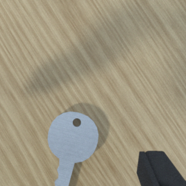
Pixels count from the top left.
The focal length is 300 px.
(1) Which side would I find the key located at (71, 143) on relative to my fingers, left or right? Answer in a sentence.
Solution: The side of the gripper that the key located at (71, 143) is on is the right.
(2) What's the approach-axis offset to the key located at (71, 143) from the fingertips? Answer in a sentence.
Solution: The fingertips would draw even with the key located at (71, 143) after a forward move of 2.3 cm.
